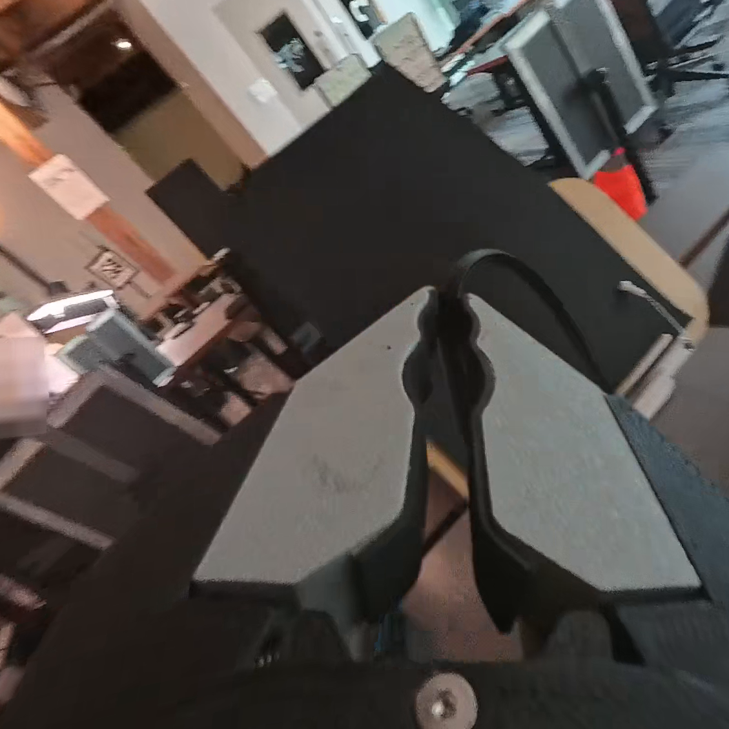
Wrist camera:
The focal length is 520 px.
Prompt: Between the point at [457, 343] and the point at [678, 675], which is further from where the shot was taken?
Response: the point at [457, 343]

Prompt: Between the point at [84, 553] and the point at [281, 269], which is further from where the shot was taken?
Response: the point at [84, 553]

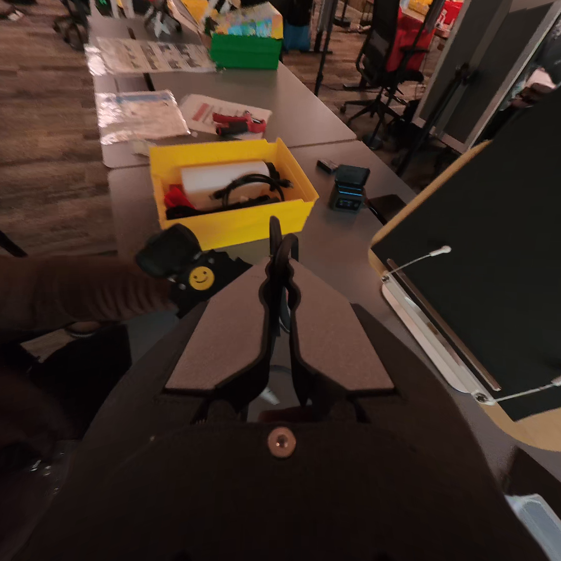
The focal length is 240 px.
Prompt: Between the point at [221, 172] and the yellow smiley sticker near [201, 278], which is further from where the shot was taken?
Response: the point at [221, 172]

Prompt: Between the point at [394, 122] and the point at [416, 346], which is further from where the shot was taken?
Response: the point at [394, 122]

